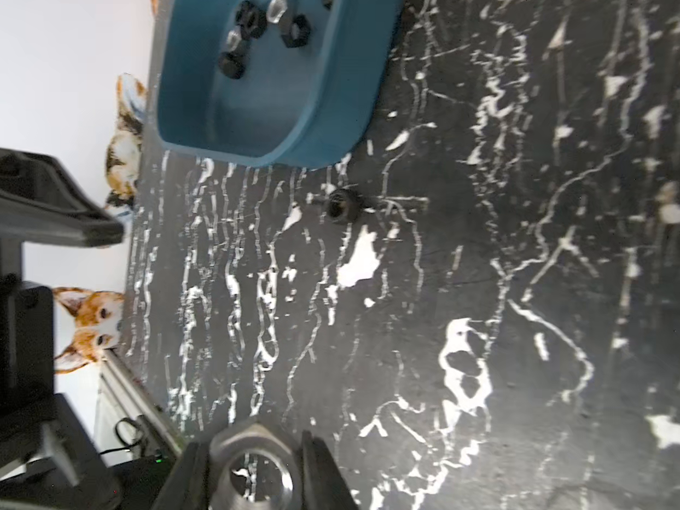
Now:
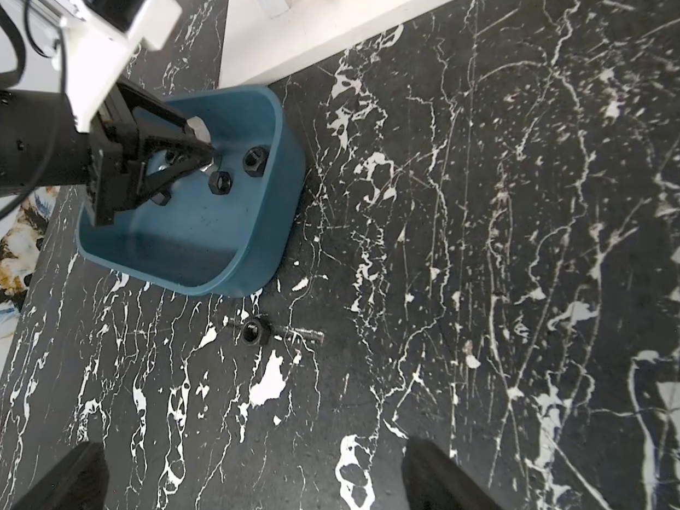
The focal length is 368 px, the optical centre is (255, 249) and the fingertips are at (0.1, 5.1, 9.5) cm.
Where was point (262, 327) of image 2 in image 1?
[351, 199]
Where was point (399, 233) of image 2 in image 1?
[552, 36]
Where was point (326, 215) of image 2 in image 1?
[434, 38]
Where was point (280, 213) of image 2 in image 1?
[364, 47]
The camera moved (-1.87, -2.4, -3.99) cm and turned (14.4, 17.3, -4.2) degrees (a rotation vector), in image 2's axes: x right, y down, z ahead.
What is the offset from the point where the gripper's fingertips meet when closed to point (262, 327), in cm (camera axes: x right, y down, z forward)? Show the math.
Match in image 1: (351, 199)
Lens distortion: small, but non-square pixels can throw off triangulation
Depth ~ 28.9 cm
Right of the camera ~ 0.6 cm
Down from the camera ~ 5.7 cm
From the fingertips = (right, down, depth) - fingertips = (0.6, 5.7, 28.9) - (0.1, 5.1, 9.5) = (0.5, 0.6, 19.4) cm
Between the fingers? no
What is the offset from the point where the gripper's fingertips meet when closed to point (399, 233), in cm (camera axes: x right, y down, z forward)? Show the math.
Match in image 1: (552, 36)
Lens distortion: small, but non-square pixels can throw off triangulation
Depth ~ 25.9 cm
Right of the camera = (x - centre x) * depth / focal length = (399 - 255) * 25.9 / 368 = 10.1 cm
Down from the camera = (y - centre y) * depth / focal length = (233 - 249) * 25.9 / 368 = -1.1 cm
From the fingertips = (right, down, depth) - fingertips = (10.1, -1.1, 25.9) - (0.1, 5.1, 9.5) = (10.0, -6.2, 16.4) cm
Between the fingers? no
